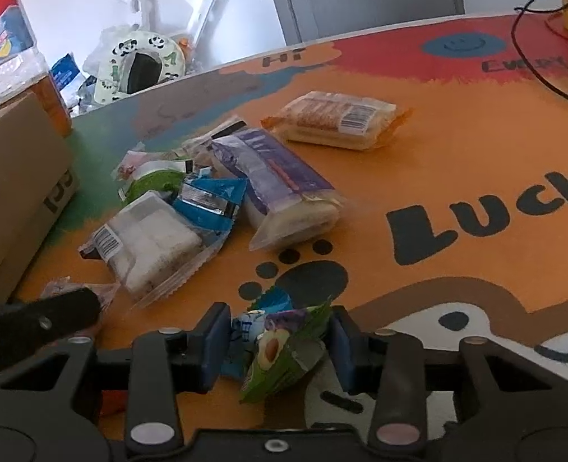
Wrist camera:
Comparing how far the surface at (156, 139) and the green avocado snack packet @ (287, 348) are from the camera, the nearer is the green avocado snack packet @ (287, 348).
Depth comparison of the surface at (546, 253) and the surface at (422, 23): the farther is the surface at (422, 23).
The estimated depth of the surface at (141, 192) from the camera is 28 cm.
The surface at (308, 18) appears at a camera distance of 177 cm.
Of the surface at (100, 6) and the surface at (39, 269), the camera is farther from the surface at (100, 6).
